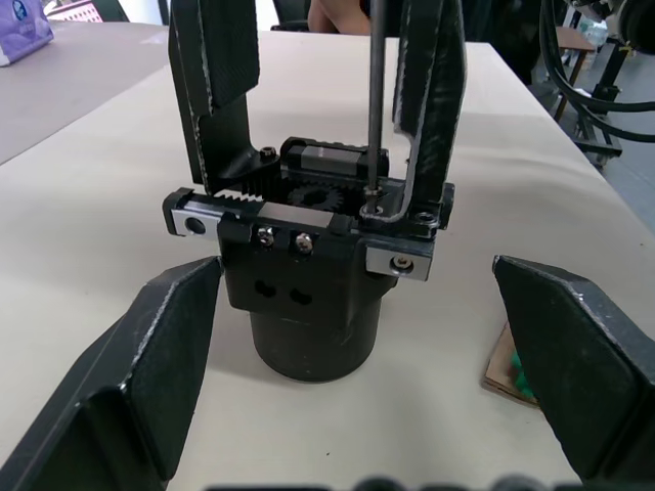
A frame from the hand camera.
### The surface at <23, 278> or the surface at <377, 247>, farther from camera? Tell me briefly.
Probably the surface at <23, 278>.

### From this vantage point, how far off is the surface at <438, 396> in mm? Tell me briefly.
Its depth is about 137 mm.

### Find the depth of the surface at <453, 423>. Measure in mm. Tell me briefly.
The surface at <453, 423> sits about 129 mm away.

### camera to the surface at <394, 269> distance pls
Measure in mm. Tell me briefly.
101 mm, roughly.

